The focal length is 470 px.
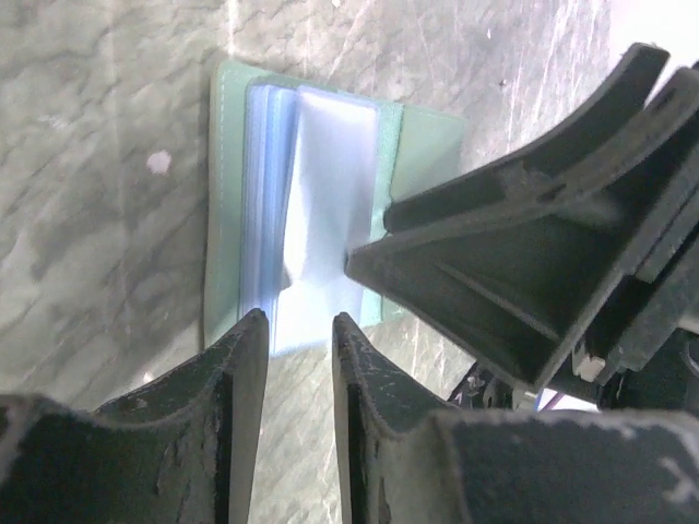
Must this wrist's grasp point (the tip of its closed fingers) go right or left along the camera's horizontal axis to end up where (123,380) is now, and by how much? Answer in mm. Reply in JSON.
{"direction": "left", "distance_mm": 54}

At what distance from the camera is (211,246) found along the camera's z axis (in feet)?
0.52

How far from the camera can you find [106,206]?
0.419 ft

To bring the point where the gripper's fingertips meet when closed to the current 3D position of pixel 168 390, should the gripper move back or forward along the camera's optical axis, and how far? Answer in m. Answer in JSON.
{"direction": "back", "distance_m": 0.066}

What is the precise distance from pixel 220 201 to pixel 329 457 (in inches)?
5.65

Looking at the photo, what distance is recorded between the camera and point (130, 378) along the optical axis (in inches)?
5.61

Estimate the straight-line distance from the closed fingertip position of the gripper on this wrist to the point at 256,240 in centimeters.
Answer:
3.8

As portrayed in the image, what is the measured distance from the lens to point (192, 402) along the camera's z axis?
2.97 inches

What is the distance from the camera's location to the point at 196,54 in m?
0.14

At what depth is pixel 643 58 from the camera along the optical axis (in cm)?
17.0

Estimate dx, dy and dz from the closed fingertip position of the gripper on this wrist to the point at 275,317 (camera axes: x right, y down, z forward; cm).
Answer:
(-1.3, 0.3, 3.5)

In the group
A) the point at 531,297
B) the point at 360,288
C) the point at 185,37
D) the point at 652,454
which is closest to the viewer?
the point at 652,454

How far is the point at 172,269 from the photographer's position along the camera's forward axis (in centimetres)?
14.7

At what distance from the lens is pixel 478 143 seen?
294mm

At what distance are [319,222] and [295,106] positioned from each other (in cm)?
4.6

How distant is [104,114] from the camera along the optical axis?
0.12m

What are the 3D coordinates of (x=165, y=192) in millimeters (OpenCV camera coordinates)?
(-56, -21, 141)

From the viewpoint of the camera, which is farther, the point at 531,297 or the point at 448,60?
the point at 448,60

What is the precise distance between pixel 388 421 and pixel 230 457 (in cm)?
3.6

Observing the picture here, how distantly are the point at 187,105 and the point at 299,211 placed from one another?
0.06 meters

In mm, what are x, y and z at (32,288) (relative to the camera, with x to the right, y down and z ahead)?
(-83, 7, 117)

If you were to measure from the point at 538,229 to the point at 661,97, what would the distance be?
0.149 ft

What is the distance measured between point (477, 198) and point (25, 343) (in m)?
0.17

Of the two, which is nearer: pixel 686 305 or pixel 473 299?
pixel 686 305

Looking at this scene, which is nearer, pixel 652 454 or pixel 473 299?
pixel 652 454

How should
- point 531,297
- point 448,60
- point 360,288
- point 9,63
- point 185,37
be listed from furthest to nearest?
point 448,60 → point 360,288 → point 531,297 → point 185,37 → point 9,63

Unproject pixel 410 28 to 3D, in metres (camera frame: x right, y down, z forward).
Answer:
(0.028, -0.108, 0.221)
